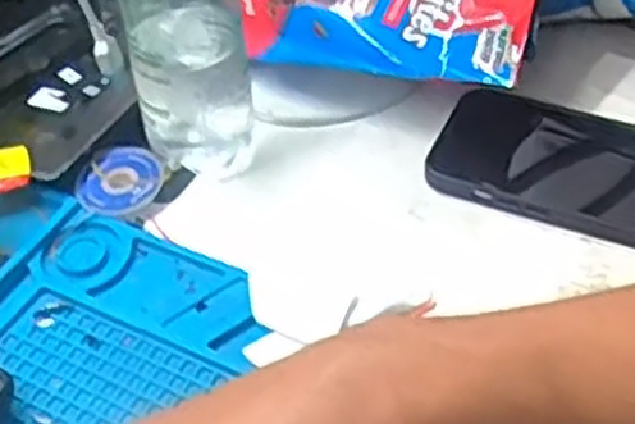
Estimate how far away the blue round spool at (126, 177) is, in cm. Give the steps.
Opposite edges: (76, 181), (165, 181)
Physical size ≈ 4.6 cm
Apparent size = 165 − 76 = 89 px
Focal length ≈ 970 px
Distance from the camera = focal length × physical size ÷ apparent size = 970 × 4.6 ÷ 89 = 50.1 cm
